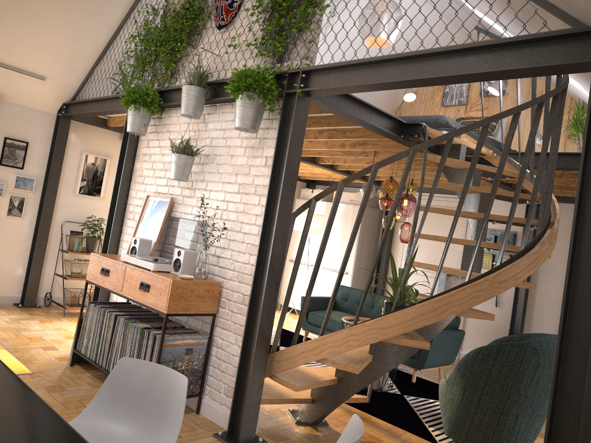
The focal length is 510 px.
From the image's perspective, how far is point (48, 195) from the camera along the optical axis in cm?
621

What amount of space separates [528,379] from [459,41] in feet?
18.6

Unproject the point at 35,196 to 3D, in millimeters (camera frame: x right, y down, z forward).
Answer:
(-3183, -41, 6260)

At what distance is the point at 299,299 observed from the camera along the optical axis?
880 cm

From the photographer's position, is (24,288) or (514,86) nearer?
(24,288)

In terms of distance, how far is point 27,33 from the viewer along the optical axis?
5358 mm

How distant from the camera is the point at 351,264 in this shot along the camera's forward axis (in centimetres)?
816

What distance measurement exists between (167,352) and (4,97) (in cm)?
412

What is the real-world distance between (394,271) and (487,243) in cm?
81

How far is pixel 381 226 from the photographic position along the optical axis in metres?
8.57

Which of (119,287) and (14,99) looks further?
(14,99)

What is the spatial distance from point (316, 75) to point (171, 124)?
1.78 meters

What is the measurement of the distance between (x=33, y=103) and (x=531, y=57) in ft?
18.5

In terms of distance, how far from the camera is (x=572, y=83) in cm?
518

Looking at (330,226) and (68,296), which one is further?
(68,296)

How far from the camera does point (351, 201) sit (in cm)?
844

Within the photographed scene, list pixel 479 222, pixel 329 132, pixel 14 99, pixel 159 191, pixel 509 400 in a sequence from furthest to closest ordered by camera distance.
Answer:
pixel 14 99, pixel 329 132, pixel 159 191, pixel 479 222, pixel 509 400

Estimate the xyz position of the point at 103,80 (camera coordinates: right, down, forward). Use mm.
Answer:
(-2321, -1444, 6185)

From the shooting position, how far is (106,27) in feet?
18.4

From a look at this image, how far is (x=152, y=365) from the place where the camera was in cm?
185

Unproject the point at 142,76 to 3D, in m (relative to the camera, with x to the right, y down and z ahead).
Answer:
(-1.52, -1.23, 5.08)

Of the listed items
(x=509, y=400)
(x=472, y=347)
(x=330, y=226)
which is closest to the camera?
(x=330, y=226)

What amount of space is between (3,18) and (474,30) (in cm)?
610
